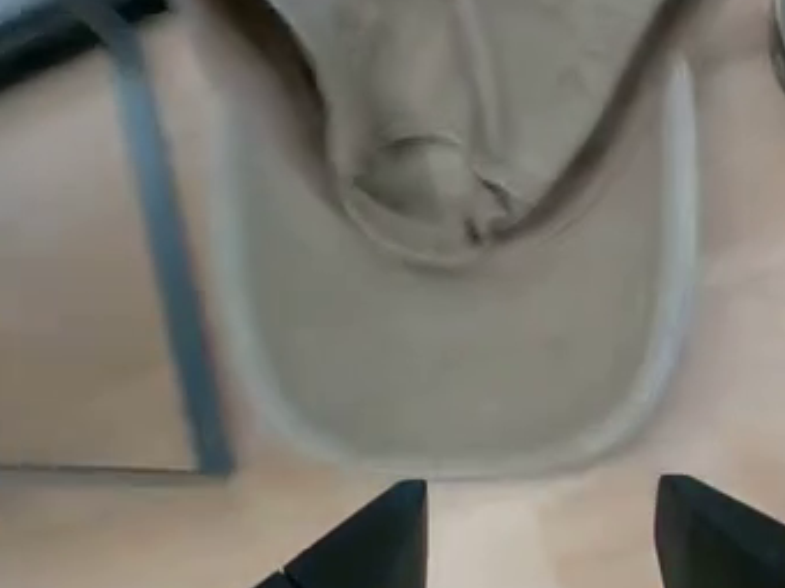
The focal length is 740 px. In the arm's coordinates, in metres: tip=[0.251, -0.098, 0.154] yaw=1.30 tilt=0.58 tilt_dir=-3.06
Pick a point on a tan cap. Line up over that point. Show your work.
Tan cap: pixel (462, 213)
Spot straight below the gripper: (600, 509)
Offset right in the image ≈ -0.048 m
Offset up in the image ≈ 0.111 m
Image right, in the arm's axes = (cos(yaw), sin(yaw)) = (cos(1.30), sin(1.30)) = (0.267, 0.964)
Image up, in the arm's axes = (-sin(yaw), cos(yaw)) = (-0.964, 0.267)
Move = offset right × image right + offset up × image up = -0.048 × (0.267, 0.964) + 0.111 × (-0.964, 0.267) = (-0.120, -0.017) m
Target = tip + move = (0.251, -0.098) + (-0.120, -0.017) = (0.131, -0.115) m
Length of the move = √((-0.120)² + (-0.017)²) = 0.121 m
Already lined up (within 0.02 m)? 0.121 ≥ 0.02, so no
